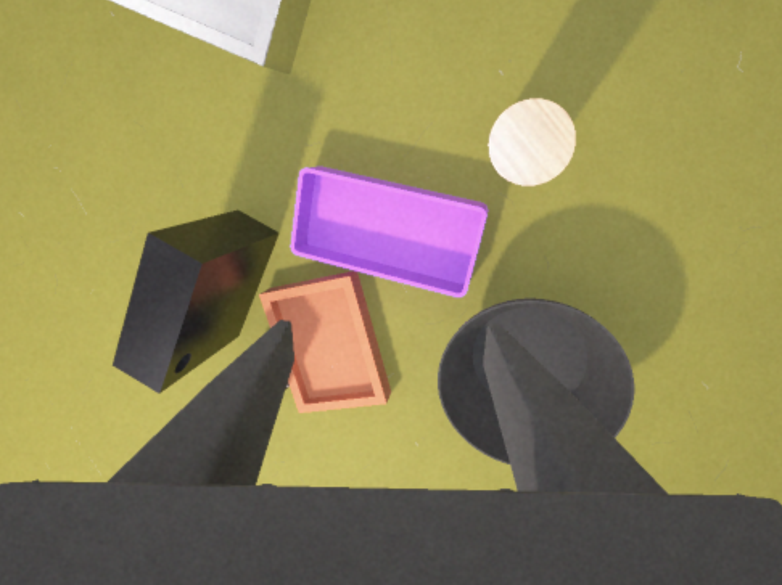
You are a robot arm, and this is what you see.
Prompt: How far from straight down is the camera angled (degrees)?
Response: 23°.

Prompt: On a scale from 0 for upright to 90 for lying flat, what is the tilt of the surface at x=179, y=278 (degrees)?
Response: 90°.

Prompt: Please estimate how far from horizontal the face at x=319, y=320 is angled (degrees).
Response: 0°.

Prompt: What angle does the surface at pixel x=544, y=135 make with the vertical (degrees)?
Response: 90°.

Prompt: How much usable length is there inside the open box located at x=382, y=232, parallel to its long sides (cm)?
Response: 10 cm.

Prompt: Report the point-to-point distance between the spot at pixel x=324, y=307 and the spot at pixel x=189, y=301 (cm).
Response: 9 cm.

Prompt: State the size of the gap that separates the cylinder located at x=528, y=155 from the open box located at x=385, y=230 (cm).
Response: 2 cm.

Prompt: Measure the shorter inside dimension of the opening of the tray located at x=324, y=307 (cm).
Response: 5 cm.

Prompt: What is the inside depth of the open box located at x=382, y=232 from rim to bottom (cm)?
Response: 2 cm.

